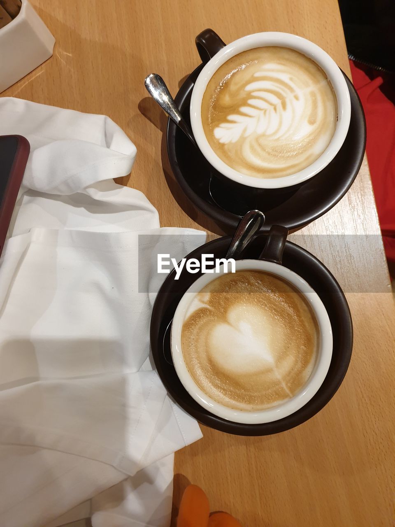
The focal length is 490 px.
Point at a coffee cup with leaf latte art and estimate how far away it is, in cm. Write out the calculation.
Location: (270, 110)
Opposite edges: (193, 132), (346, 88)
Size in pixels = sqrt((346 - 193)^2 + (132 - 88)^2) = 159 px
Physical size ≈ 10.3 cm
Depth = focal length * physical size / size in pixels = 490 * 10.3 / 159 = 31.7 cm
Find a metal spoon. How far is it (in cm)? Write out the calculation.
Location: (167, 103)
Opposite edges: (148, 75), (197, 147)
Size in pixels = sqrt((197 - 148)^2 + (147 - 75)^2) = 87 px
Physical size ≈ 5.8 cm
Depth = focal length * physical size / size in pixels = 490 * 5.8 / 87 = 32.7 cm
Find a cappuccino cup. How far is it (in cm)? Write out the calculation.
Location: (252, 339)
Opposite edges: (235, 421), (276, 225)
Size in pixels = sqrt((276 - 235)^2 + (421 - 225)^2) = 200 px
Physical size ≈ 12.2 cm
Depth = focal length * physical size / size in pixels = 490 * 12.2 / 200 = 29.9 cm
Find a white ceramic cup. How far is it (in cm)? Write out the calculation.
Location: (284, 405)
Opposite edges: (175, 367), (331, 329)
Size in pixels = sqrt((331 - 175)^2 + (367 - 329)^2) = 161 px
Physical size ≈ 9.5 cm
Depth = focal length * physical size / size in pixels = 490 * 9.5 / 161 = 28.9 cm
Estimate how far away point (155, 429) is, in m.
0.33
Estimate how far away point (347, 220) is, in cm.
35.0
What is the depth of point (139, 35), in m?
0.38
